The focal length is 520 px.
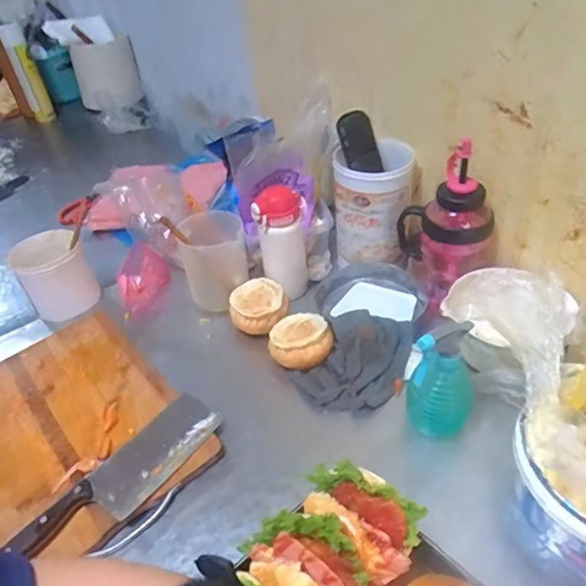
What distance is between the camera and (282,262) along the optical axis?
863 millimetres

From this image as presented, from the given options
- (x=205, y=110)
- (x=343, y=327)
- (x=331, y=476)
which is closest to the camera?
(x=331, y=476)

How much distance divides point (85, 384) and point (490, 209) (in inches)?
25.14

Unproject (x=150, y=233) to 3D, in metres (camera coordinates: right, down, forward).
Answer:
(-0.261, -0.109, 0.942)

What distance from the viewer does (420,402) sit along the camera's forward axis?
0.639 metres

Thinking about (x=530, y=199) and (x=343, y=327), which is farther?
(x=343, y=327)

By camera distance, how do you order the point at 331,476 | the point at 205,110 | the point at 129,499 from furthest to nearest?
the point at 205,110 → the point at 129,499 → the point at 331,476

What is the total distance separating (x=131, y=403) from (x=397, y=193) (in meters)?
0.508

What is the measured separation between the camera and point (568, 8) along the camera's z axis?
569 millimetres

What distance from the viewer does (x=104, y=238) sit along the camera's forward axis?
1100 mm

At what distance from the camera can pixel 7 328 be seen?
35.44 inches

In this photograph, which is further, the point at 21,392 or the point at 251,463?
the point at 21,392

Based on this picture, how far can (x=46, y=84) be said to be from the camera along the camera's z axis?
1.676 metres

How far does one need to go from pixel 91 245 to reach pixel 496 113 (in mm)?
828

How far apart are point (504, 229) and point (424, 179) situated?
0.160 m

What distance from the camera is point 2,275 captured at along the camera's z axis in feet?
3.269

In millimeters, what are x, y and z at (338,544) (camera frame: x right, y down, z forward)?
(40, 224, 460)

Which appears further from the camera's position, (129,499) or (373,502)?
(129,499)

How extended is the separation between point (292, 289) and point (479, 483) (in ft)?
1.390

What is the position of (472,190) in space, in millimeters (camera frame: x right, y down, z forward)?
(249, -143, 715)

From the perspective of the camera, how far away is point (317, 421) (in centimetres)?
71.0

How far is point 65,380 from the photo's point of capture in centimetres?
78.2

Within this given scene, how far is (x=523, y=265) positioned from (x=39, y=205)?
1067 millimetres
